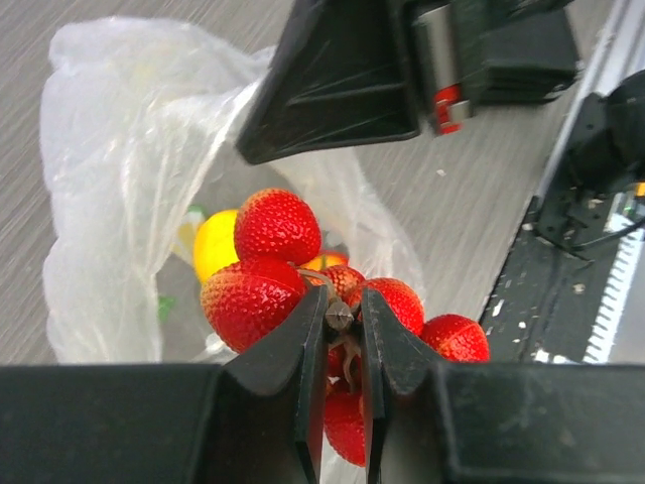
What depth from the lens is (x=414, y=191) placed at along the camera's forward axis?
435 millimetres

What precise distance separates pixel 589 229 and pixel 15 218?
542 mm

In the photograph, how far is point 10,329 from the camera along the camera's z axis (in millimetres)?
363

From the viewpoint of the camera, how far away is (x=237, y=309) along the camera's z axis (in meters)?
0.151

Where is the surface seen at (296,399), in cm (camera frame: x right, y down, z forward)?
(-0.4, 2.3, 6.4)

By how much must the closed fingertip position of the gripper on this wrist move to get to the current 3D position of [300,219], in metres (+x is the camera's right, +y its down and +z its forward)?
(-0.015, -0.028, 0.038)

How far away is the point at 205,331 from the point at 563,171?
397 mm

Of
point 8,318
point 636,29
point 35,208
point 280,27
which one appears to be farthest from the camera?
point 636,29

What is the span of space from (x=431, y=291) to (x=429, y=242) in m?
0.049

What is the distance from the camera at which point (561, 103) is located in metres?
0.484

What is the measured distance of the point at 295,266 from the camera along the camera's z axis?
17.9 cm

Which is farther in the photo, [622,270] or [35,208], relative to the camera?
[622,270]

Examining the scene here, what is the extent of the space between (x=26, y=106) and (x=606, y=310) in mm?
590

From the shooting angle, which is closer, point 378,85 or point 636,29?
point 378,85

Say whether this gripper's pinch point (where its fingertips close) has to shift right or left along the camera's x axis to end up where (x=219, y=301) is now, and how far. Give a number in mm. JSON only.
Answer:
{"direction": "left", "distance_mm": 42}

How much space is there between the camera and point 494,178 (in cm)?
44.9

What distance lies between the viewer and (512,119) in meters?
0.472

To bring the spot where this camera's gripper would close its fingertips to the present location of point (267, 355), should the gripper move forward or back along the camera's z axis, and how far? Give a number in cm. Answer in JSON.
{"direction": "back", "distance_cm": 6.3}

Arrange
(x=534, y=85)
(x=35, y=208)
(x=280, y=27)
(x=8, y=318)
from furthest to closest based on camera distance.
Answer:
(x=280, y=27) → (x=534, y=85) → (x=35, y=208) → (x=8, y=318)

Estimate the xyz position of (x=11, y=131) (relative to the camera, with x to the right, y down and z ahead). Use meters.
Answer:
(-0.280, -0.100, 0.408)

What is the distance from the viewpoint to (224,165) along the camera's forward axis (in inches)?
16.59

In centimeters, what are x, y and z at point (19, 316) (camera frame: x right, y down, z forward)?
(-24.5, 6.0, 36.6)

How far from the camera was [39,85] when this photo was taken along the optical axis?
1.386 ft

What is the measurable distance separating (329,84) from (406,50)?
0.033 meters

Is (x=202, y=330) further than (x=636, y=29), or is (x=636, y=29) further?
(x=636, y=29)

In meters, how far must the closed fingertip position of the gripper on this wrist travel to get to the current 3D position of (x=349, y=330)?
0.018
